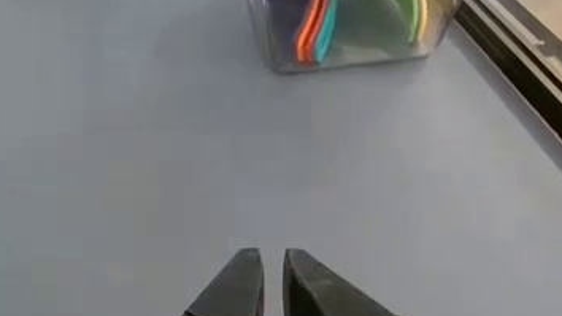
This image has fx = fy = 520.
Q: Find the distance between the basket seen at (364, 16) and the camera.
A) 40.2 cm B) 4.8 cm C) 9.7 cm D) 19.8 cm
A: A
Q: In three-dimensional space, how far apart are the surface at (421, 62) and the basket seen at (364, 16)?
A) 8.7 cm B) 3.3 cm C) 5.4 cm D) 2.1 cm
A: A
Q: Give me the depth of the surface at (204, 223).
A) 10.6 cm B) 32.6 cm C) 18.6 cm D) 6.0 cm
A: B
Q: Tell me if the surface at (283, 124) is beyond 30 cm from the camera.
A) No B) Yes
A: B
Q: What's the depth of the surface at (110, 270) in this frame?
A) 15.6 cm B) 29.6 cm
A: B
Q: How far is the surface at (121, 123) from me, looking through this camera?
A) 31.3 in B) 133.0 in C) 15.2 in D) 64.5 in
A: C
